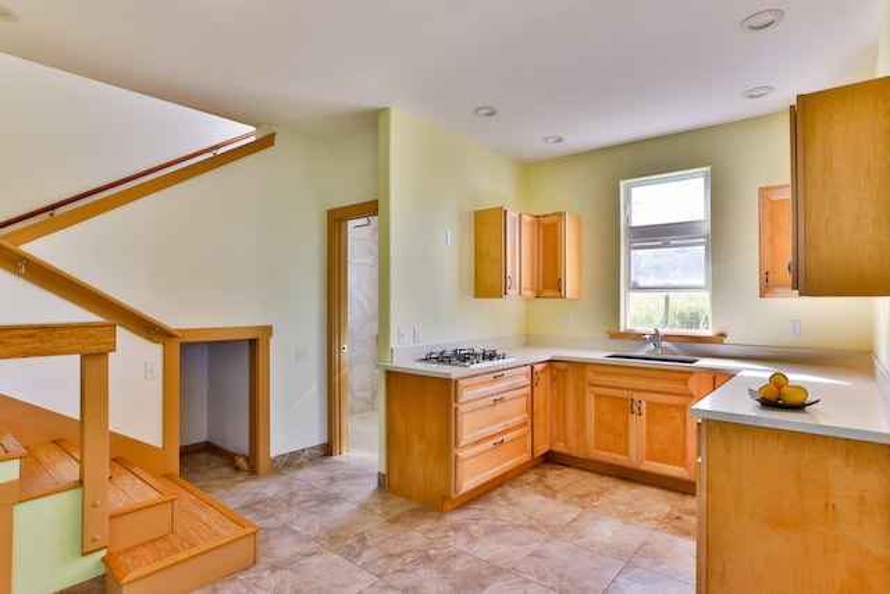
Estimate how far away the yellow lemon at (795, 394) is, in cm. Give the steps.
Edges: (779, 395), (809, 395)
Real size ≈ 11.9 cm
Size in pixels = 809 - 779 = 30 px
Focal length ≈ 470 px
Distance from the camera = focal length × real size / size in pixels = 470 × 11.9 / 30 = 186.4 cm
